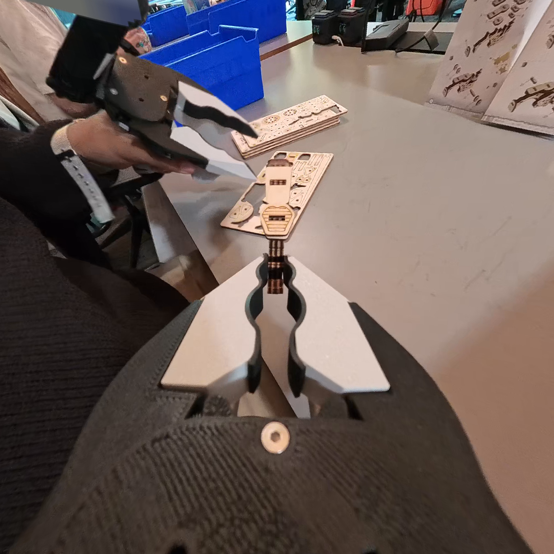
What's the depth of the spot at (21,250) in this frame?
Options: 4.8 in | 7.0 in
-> 7.0 in
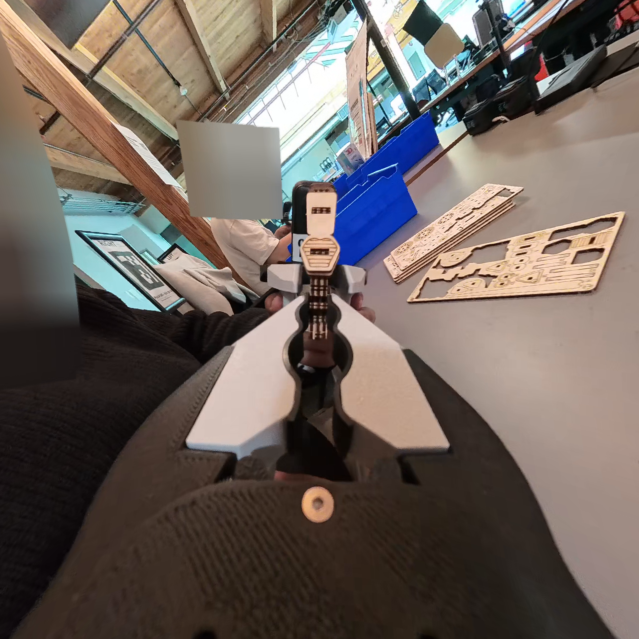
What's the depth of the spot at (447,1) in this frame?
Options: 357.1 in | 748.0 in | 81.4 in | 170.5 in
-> 170.5 in
